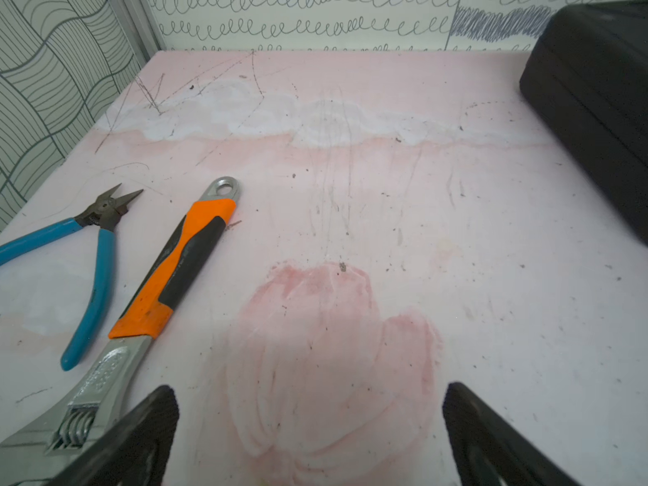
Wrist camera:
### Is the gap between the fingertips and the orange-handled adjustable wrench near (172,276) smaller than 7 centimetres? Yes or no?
no

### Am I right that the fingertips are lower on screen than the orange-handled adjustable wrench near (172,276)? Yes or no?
yes

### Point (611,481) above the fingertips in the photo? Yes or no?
no

